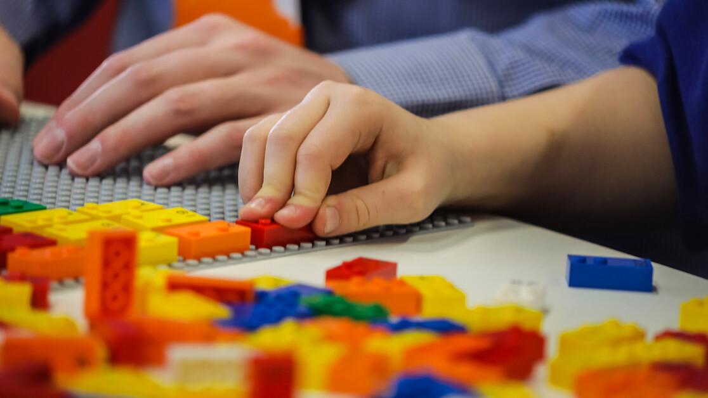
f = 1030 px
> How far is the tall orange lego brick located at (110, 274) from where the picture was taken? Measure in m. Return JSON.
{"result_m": 0.330}
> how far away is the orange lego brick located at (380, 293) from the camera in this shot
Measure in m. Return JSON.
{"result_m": 0.369}
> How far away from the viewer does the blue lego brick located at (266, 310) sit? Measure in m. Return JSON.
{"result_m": 0.343}
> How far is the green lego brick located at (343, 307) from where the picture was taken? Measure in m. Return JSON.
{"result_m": 0.350}
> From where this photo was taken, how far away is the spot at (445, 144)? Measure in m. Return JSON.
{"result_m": 0.504}
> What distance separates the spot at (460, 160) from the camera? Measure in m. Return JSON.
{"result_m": 0.512}
